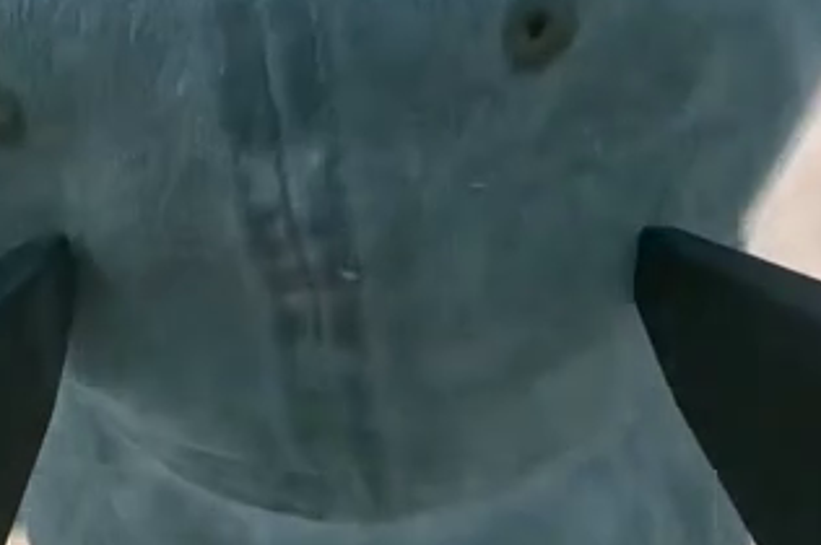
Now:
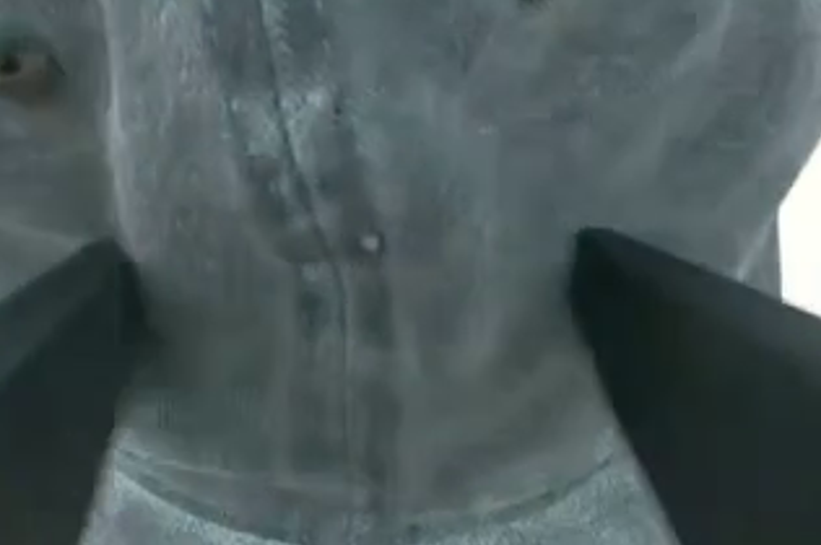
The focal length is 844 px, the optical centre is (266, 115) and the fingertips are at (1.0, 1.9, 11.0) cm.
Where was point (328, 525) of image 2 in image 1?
[332, 492]
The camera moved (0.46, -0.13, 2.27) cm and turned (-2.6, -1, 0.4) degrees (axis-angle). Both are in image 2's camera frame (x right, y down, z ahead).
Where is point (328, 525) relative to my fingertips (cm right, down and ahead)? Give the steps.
Match in image 1: (332, 492)
Lens distortion: small
Corrected for the turn = (332, 492) rotated by (2.6, 1, -0.4) degrees = (348, 447)
Shift in y = 447 − 525 = -78 px
Pixels from centre = 447 − 115 = 332 px
Depth = (focal length × move down − pixels from centre × move ahead) ÷ shift = (844 × (-0.13) − 332 × 2.27) ÷ (-78) = (-109.72 − 753.64) ÷ (-78) = -863.36 ÷ (-78) = 11.1 cm
Right of the camera = (x − centre x) × depth ÷ focal length = (328 − 266) × 11.1 ÷ 844 = 0.8 cm
Down from the camera = (y − centre y) × depth ÷ focal length = (525 − 115) × 11.1 ÷ 844 = 5.4 cm
Offset = (right, down, depth) − fingertips = (0.8, 5.4, 11.1) − (1.0, 1.9, 11.0) = (-0.2, 3.5, 0.1) cm
Would the fingertips close on that exact spot? no
